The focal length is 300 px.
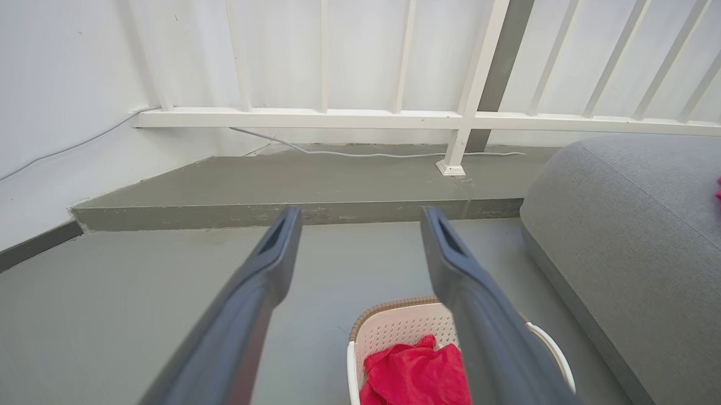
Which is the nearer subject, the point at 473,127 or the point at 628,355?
the point at 628,355

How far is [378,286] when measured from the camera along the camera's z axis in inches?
26.35

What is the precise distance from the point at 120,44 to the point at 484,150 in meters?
1.100

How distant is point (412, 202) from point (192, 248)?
571 mm

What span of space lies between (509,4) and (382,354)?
38.01 inches

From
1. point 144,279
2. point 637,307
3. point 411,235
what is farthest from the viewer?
point 411,235

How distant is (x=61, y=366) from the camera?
0.472m

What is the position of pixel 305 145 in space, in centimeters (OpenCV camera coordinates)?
(-19.2, -19.9, 101.8)

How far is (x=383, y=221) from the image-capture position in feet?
2.714

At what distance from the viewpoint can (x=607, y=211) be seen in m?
0.502

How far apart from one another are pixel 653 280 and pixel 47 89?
1.101m

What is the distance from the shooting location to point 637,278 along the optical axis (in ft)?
1.466

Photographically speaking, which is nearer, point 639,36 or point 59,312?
point 59,312

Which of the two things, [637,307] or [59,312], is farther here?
[59,312]

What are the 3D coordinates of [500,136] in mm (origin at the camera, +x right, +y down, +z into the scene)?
(518, -245, 1106)

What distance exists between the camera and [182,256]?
68.6 centimetres

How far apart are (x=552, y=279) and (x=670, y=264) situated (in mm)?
249

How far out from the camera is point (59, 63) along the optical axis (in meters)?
0.526

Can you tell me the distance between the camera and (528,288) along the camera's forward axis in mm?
695

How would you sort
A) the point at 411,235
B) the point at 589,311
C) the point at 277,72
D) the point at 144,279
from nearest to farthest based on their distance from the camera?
the point at 589,311
the point at 144,279
the point at 411,235
the point at 277,72

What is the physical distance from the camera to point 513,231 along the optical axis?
0.842 meters

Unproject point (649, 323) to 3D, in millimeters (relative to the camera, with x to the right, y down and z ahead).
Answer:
(423, 177, 426)

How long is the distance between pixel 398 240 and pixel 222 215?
18.08 inches
